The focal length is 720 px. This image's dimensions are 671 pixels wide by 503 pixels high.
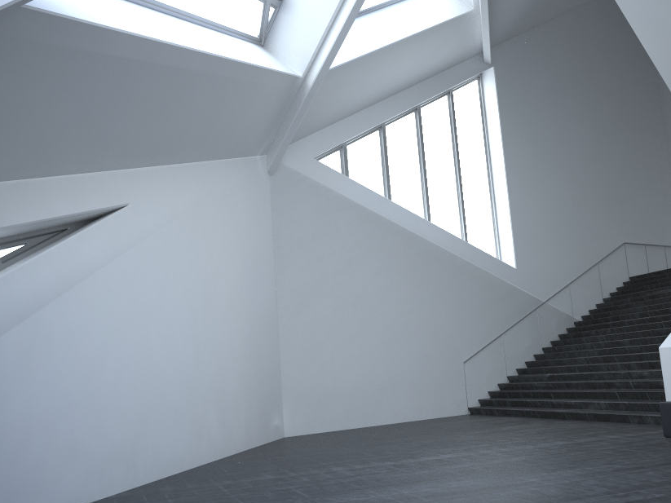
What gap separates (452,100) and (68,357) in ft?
48.6

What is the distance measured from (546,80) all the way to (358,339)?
10.9m

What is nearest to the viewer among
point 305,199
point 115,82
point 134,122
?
point 115,82

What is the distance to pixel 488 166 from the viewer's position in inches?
812

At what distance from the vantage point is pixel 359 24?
633 inches

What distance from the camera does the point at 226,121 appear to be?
1216 centimetres

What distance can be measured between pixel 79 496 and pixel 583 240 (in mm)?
17483

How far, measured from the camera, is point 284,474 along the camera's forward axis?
9.15m

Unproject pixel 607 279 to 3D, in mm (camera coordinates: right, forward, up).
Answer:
(8318, 21996, -847)

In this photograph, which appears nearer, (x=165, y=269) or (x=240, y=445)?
(x=165, y=269)

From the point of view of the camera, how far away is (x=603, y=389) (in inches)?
581

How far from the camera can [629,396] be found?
13.5 metres

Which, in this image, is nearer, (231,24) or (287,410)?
(231,24)

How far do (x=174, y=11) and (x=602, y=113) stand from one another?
1694 cm

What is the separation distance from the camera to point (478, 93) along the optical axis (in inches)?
827

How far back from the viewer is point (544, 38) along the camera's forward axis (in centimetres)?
2232

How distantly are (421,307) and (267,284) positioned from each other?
4486 millimetres

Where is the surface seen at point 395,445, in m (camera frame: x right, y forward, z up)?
(0.97, 11.62, -3.13)

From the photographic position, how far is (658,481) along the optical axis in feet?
22.0

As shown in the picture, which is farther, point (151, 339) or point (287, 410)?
point (287, 410)

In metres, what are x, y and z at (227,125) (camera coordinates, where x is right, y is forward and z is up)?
(-1.83, 12.37, 2.14)

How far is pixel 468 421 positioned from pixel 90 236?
31.6 ft

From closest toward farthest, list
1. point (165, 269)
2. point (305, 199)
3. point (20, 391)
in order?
1. point (20, 391)
2. point (165, 269)
3. point (305, 199)
